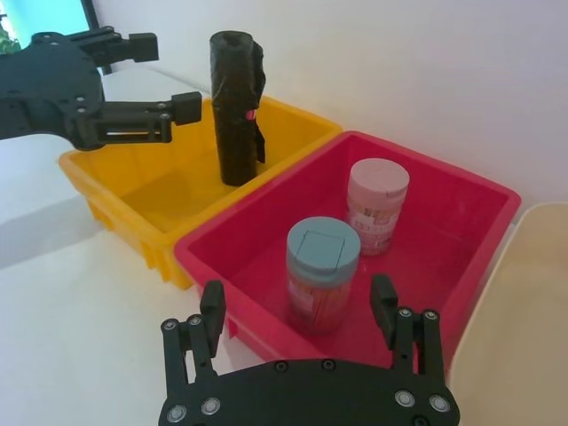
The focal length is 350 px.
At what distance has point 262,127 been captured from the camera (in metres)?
0.447

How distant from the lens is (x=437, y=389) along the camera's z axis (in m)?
0.100

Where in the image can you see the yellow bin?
(115, 191)

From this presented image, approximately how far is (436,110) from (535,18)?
4.45 inches

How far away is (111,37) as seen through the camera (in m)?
0.230

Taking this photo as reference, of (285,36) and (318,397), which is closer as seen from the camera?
(318,397)

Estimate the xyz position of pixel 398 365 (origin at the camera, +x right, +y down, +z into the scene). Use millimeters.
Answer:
(42, 56, 127)

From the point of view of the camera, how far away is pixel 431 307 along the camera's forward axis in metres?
0.290

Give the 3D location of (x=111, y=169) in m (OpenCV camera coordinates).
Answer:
(-0.185, -0.046, 0.368)

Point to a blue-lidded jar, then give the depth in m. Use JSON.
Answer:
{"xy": [322, 266], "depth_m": 0.216}

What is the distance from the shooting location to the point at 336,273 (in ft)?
0.720

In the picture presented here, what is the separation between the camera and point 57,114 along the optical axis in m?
0.182

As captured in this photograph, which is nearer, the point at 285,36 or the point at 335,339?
the point at 335,339

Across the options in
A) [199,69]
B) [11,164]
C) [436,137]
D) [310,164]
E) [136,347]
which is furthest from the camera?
[199,69]

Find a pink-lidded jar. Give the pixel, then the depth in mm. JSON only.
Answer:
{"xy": [377, 200], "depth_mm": 283}

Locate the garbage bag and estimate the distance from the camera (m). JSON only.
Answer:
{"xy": [235, 106], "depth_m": 0.341}

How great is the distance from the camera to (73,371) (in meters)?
0.251

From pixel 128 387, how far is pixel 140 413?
0.069ft

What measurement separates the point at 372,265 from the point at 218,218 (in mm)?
150

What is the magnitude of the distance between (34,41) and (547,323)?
41.7 cm

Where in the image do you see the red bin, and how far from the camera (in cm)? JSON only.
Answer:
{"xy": [444, 173], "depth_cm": 32.6}

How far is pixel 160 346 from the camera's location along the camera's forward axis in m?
0.265
